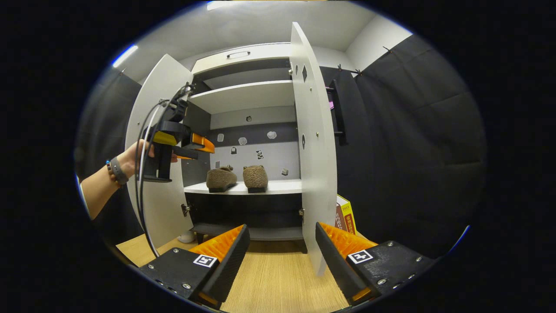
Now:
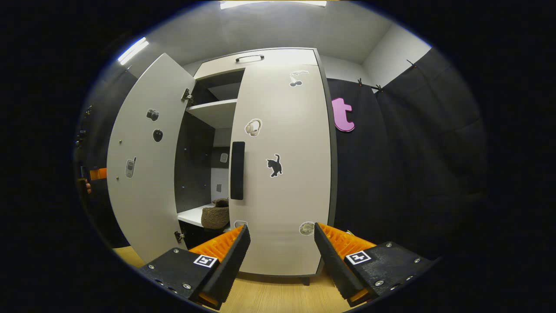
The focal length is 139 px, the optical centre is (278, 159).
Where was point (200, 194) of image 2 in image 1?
[201, 170]
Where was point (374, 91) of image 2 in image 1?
[354, 75]
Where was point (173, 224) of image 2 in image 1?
[180, 198]
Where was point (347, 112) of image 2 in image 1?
[328, 94]
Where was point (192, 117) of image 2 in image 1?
[192, 105]
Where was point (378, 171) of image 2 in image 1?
[360, 144]
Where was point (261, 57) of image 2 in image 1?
[248, 53]
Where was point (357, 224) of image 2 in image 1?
[346, 194]
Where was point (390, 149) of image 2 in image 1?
[370, 125]
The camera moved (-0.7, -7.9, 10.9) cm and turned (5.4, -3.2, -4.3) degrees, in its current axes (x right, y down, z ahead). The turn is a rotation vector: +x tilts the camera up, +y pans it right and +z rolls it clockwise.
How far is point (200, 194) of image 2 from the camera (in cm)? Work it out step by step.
Match in image 1: (201, 170)
Lens distortion: too large to triangulate
Depth by eye ≈ 56.6 cm
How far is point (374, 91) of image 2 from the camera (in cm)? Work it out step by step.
Match in image 1: (354, 75)
Lens distortion: too large to triangulate
Depth by eye ≈ 83.5 cm
